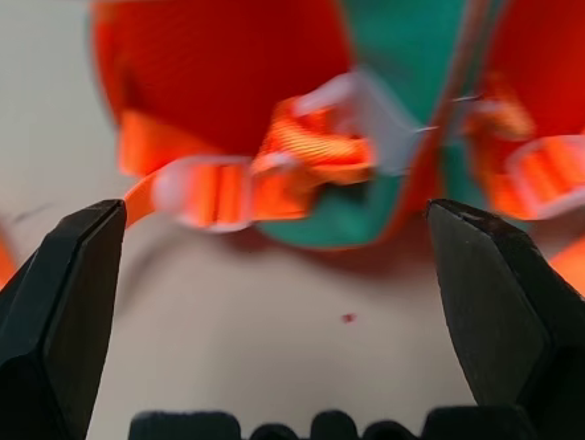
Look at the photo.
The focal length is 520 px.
The surface at (109, 277) sits 11.1 cm from the camera.
The surface at (538, 214) sits 20.2 cm from the camera.
The surface at (340, 49) sits 17.3 cm from the camera.
The surface at (364, 15) sits 13.2 cm from the camera.
The surface at (103, 228) sits 10.8 cm from the camera.
